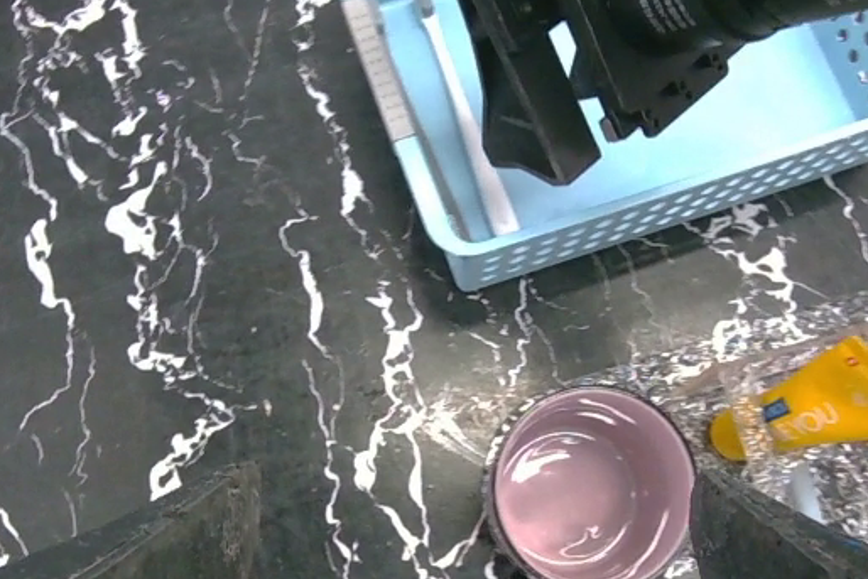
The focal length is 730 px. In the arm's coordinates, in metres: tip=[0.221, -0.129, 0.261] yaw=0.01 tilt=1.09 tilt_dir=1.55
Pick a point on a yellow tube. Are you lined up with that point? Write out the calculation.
Yellow tube: at (846, 402)
Where the gripper would land if lowered straight down: (451, 526)
Error right in the image: about 0.150 m
Error up in the image: about 0.042 m
Image right, in the arm's axes = (cos(yaw), sin(yaw)) = (cos(0.01), sin(0.01)) = (1.000, 0.010)
Image up, in the arm's axes = (-sin(yaw), cos(yaw)) = (-0.010, 1.000)
Move = error right * image right + error up * image up = 0.150 * (1.000, 0.010) + 0.042 * (-0.010, 1.000) = (0.150, 0.044) m
Target = tip + move = (0.221, -0.129) + (0.150, 0.044) = (0.371, -0.085) m
Length of the move = sqrt(0.150^2 + 0.044^2) = 0.156 m
Lined up (within 0.02 m)? 0.156 >= 0.02, so no
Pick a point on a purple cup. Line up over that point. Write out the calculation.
Purple cup: at (593, 466)
Where the gripper would land if lowered straight down: (451, 526)
Error right in the image: about 0.071 m
Error up in the image: about 0.029 m
Image right, in the arm's axes = (cos(yaw), sin(yaw)) = (cos(0.01), sin(0.01)) = (1.000, 0.010)
Image up, in the arm's axes = (-sin(yaw), cos(yaw)) = (-0.010, 1.000)
Move = error right * image right + error up * image up = 0.071 * (1.000, 0.010) + 0.029 * (-0.010, 1.000) = (0.071, 0.030) m
Target = tip + move = (0.221, -0.129) + (0.071, 0.030) = (0.292, -0.099) m
Length of the move = sqrt(0.071^2 + 0.030^2) = 0.077 m
Already lined up (within 0.02 m)? 0.077 >= 0.02, so no
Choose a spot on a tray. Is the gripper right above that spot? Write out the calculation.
Tray: at (831, 86)
Where the gripper would land if lowered straight down: (451, 526)
Error right in the image: about 0.232 m
Error up in the image: about 0.267 m
Image right, in the arm's axes = (cos(yaw), sin(yaw)) = (cos(0.01), sin(0.01)) = (1.000, 0.010)
Image up, in the arm's axes = (-sin(yaw), cos(yaw)) = (-0.010, 1.000)
Move = error right * image right + error up * image up = 0.232 * (1.000, 0.010) + 0.267 * (-0.010, 1.000) = (0.229, 0.269) m
Target = tip + move = (0.221, -0.129) + (0.229, 0.269) = (0.450, 0.140) m
Length of the move = sqrt(0.229^2 + 0.269^2) = 0.353 m
Lined up (within 0.02 m)? 0.353 >= 0.02, so no
